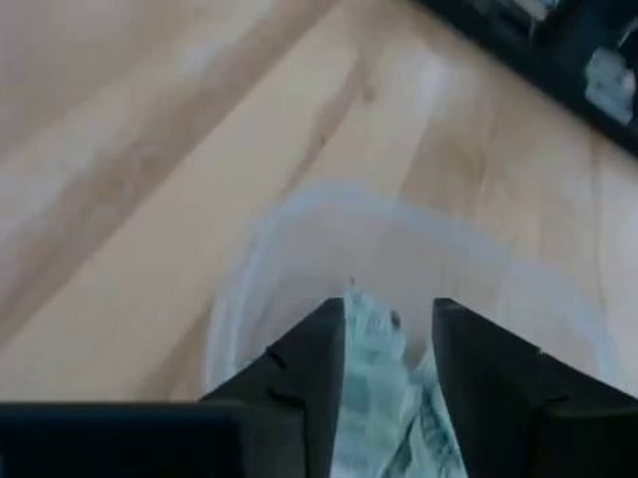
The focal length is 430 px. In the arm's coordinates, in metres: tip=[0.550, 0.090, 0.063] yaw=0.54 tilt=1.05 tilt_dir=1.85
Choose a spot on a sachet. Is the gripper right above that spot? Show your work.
Sachet: pixel (382, 385)
Where the gripper would land: (303, 384)
Error right in the picture: about 0.028 m
Error up in the picture: about 0.001 m
Picture right, in the arm's axes = (cos(yaw), sin(yaw)) = (cos(0.54), sin(0.54)) = (0.858, 0.514)
Picture up, in the arm's axes = (-sin(yaw), cos(yaw)) = (-0.514, 0.858)
Move = error right * picture right + error up * picture up = 0.028 * (0.858, 0.514) + 0.001 * (-0.514, 0.858) = (0.024, 0.015) m
Goal = tip + move = (0.550, 0.090) + (0.024, 0.015) = (0.574, 0.105) m
Distance to move = sqrt(0.024^2 + 0.015^2) = 0.028 m
Lined up (within 0.02 m)? 0.028 >= 0.02, so no
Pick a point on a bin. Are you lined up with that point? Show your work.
Bin: pixel (315, 252)
Where the gripper would land: (303, 384)
Error right in the picture: about 0.001 m
Error up in the picture: about 0.056 m
Picture right, in the arm's axes = (cos(yaw), sin(yaw)) = (cos(0.54), sin(0.54)) = (0.858, 0.514)
Picture up, in the arm's axes = (-sin(yaw), cos(yaw)) = (-0.514, 0.858)
Move = error right * picture right + error up * picture up = 0.001 * (0.858, 0.514) + 0.056 * (-0.514, 0.858) = (-0.028, 0.049) m
Goal = tip + move = (0.550, 0.090) + (-0.028, 0.049) = (0.522, 0.139) m
Distance to move = sqrt((-0.028)^2 + 0.049^2) = 0.056 m
Lined up (within 0.02 m)? 0.056 >= 0.02, so no
